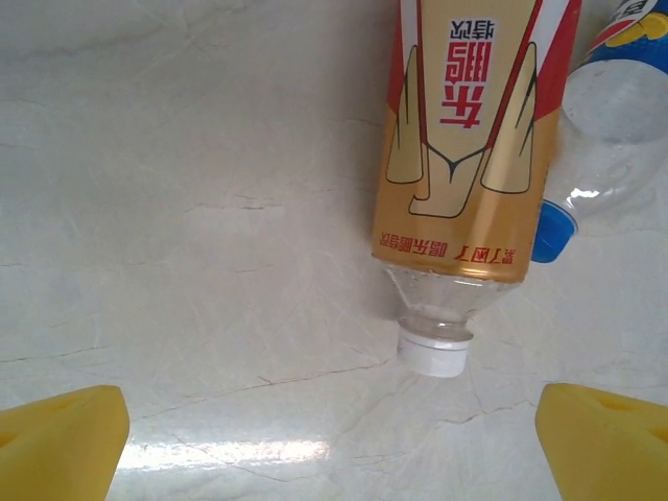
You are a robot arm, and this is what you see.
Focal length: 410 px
> Is the blue-capped bottle near column 616, row 104 or the gold-labelled bottle near column 470, row 137 nearer my end effector?
the gold-labelled bottle
